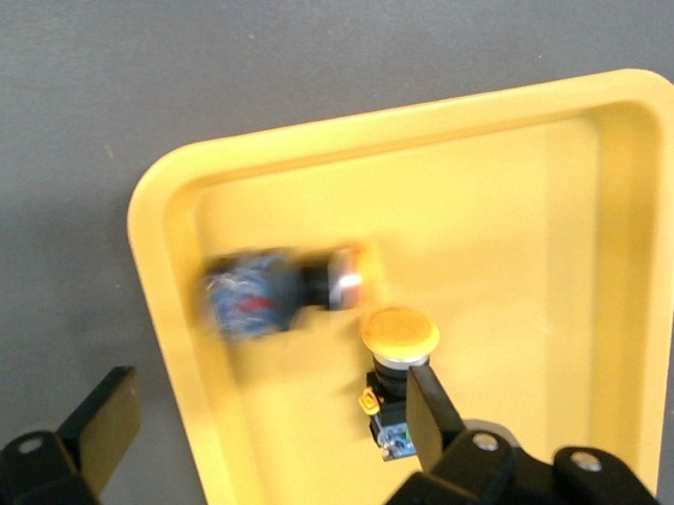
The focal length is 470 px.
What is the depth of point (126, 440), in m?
0.143
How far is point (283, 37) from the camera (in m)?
0.216
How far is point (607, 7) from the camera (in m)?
0.231
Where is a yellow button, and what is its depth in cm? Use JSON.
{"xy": [396, 334], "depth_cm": 23.4}
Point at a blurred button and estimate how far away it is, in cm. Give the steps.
Location: (273, 288)
Endpoints: (205, 305), (356, 269)
Size in the image = sqrt((356 - 205)^2 + (305 - 269)^2) = 155 px
True size: about 7.7 cm
Distance from the camera = focal length * true size / size in the image = 470 * 7.7 / 155 = 23.3 cm
